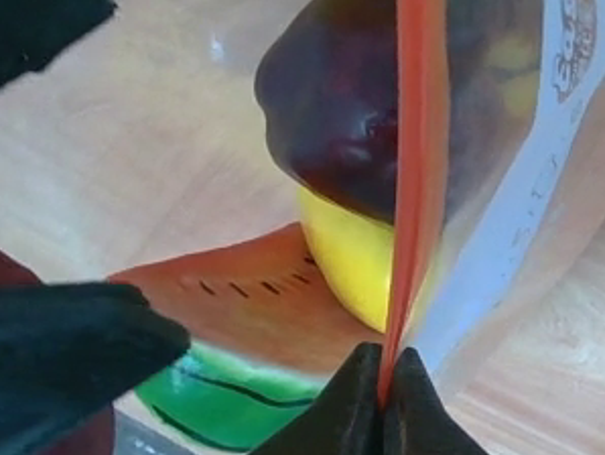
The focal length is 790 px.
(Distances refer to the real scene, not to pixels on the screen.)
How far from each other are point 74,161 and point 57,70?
50mm

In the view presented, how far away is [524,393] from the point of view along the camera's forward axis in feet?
1.261

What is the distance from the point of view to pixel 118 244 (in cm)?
46.3

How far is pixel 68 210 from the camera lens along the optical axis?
1.547 feet

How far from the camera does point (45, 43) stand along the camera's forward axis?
0.103 m

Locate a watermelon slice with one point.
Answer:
(214, 313)

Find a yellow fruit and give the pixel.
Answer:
(342, 254)

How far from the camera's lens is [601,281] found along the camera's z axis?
1.167 ft

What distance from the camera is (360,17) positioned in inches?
7.87

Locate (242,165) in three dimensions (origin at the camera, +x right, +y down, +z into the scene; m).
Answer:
(-0.029, -0.032, 0.419)

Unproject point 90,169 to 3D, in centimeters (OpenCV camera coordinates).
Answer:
(-11.5, -3.1, 45.9)

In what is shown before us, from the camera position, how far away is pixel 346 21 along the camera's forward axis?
0.202 meters

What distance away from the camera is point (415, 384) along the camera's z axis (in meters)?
0.119

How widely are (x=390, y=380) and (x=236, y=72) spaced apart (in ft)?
1.004
